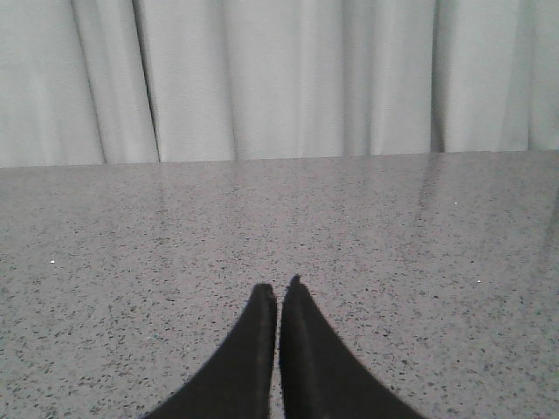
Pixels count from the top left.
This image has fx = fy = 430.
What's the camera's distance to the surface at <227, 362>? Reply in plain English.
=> Along the camera's viewing axis, the surface at <227, 362> is 0.076m out.
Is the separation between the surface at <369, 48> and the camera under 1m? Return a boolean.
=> True
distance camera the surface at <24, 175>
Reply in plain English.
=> The surface at <24, 175> is at a depth of 0.548m.
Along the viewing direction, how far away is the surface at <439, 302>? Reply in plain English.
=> The camera is separated from the surface at <439, 302> by 0.290m.
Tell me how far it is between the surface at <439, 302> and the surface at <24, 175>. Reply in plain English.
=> Straight-line distance, the surface at <439, 302> to the surface at <24, 175>: 0.510m.
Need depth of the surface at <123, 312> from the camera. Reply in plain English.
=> Along the camera's viewing axis, the surface at <123, 312> is 0.281m out.
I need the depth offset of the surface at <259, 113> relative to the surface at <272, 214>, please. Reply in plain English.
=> The camera's distance to the surface at <259, 113> is greater than its distance to the surface at <272, 214> by 0.181m.
